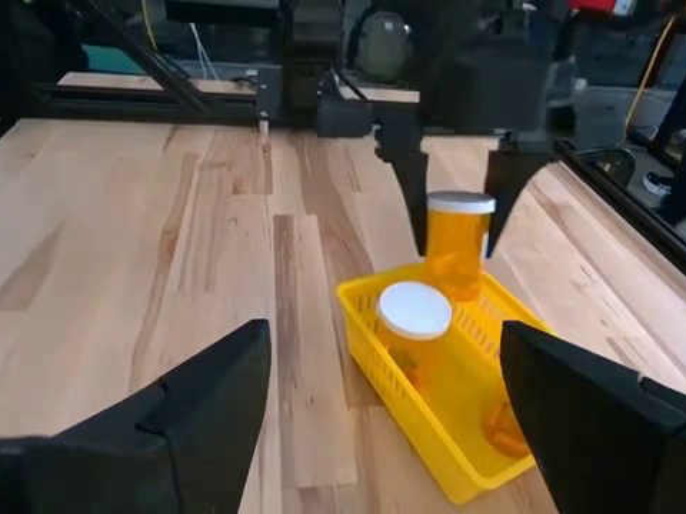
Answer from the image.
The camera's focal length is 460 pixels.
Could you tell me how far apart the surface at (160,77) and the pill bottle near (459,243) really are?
It comes to 51.4 cm.

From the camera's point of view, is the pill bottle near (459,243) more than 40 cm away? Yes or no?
No

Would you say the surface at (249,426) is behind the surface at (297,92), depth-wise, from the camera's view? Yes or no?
No

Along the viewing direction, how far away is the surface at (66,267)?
About 38.3 cm.

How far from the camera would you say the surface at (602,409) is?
7.0 cm, roughly.

